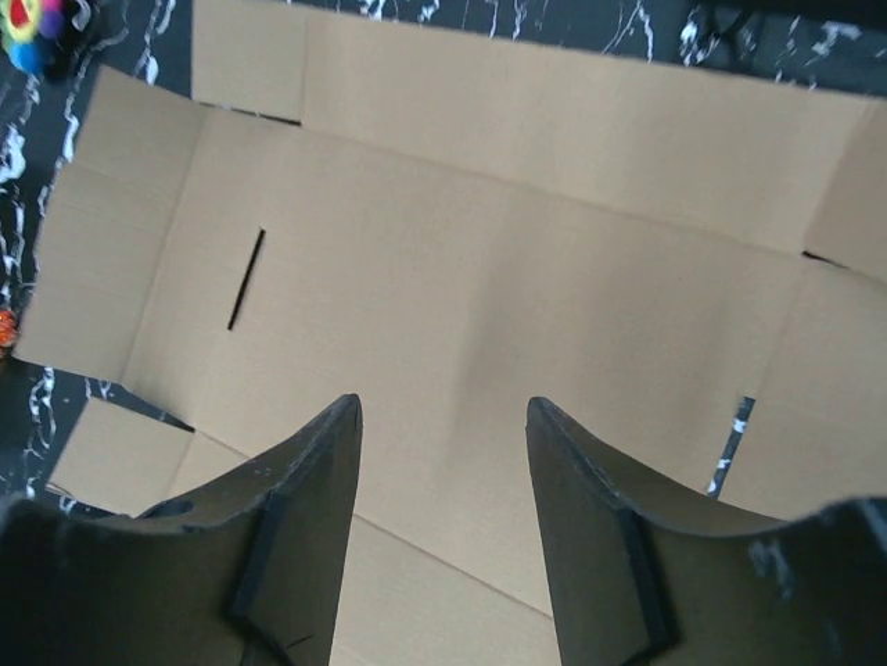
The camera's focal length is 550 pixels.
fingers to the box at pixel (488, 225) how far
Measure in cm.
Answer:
13.5 cm
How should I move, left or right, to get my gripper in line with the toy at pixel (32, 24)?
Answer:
Left
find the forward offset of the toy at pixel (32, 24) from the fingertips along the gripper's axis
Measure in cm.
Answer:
30.8 cm
